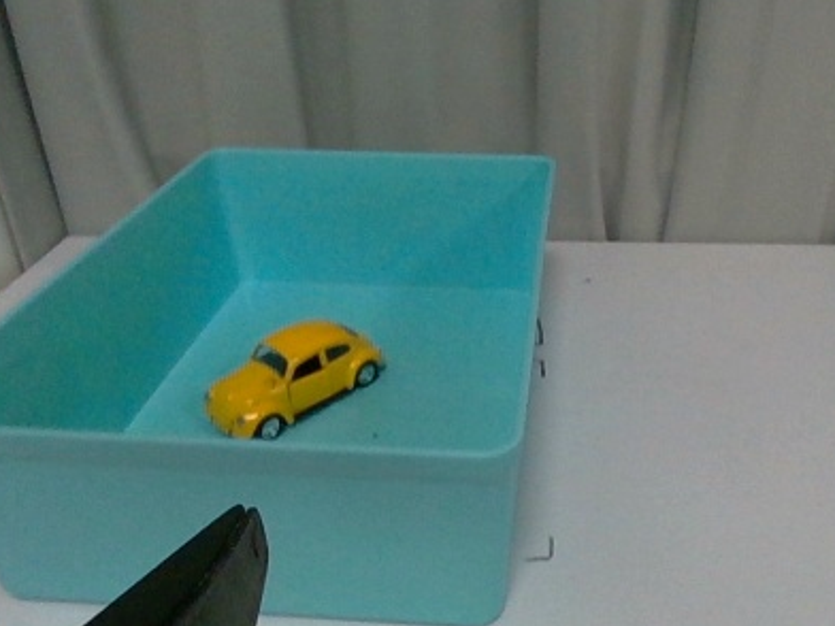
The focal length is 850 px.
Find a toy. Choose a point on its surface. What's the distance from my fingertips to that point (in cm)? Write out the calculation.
Where the fingertips would meet: pixel (591, 513), depth ≈ 10.2 cm
Toy: pixel (312, 363), depth ≈ 47.8 cm
Forward = object depth − fingertip depth = 47.8 − 10.2 = 37.6 cm
Right of the fingertips ≈ -12.4 cm
Down from the fingertips ≈ -0.5 cm
Total distance = √(forward² + right² + down²) = √(37.6² + (-12.4)² + (-0.5)²) = 39.6 cm
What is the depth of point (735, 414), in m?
0.543
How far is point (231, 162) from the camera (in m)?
0.586
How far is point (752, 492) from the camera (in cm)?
48.1
